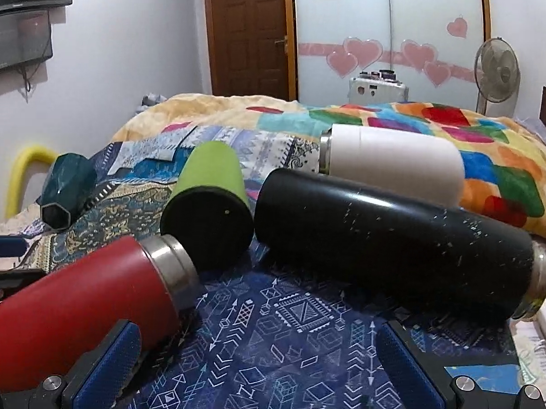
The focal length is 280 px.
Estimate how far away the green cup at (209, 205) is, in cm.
18.8
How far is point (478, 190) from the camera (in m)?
0.469
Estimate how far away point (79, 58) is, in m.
1.061
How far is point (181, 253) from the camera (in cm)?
14.0
